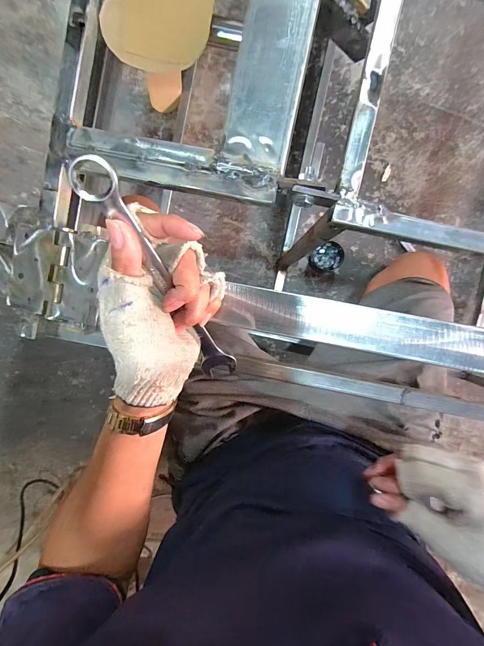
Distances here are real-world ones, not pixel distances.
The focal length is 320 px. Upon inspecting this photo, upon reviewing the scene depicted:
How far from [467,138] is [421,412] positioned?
620 millimetres

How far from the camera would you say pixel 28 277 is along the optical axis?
30.8cm

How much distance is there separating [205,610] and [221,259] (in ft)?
1.928

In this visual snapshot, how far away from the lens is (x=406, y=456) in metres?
0.293

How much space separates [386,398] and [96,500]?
0.314m

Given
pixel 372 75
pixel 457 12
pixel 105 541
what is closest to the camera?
pixel 372 75

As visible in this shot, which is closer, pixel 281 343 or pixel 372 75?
pixel 372 75

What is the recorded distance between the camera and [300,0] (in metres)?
0.261

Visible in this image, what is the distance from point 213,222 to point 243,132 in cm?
42.8

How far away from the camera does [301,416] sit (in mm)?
421

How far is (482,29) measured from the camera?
0.645 metres

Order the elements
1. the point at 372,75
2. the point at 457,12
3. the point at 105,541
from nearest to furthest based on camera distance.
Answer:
the point at 372,75 < the point at 105,541 < the point at 457,12

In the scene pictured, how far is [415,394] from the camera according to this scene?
14.29 inches

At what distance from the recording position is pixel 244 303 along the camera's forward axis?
29.0 cm

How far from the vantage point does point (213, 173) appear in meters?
0.284

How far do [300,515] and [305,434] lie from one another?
0.095 metres

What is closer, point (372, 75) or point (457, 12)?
point (372, 75)

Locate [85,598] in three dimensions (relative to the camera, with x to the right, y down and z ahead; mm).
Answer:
(-128, 224, 268)

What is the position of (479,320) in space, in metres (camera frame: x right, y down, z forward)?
(0.524, -0.007, 0.695)

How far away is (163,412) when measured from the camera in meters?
0.282

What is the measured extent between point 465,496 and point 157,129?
0.770 metres

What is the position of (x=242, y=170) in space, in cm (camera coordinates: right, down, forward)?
(0.0, -13.5, 28.0)

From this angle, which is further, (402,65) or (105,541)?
(402,65)
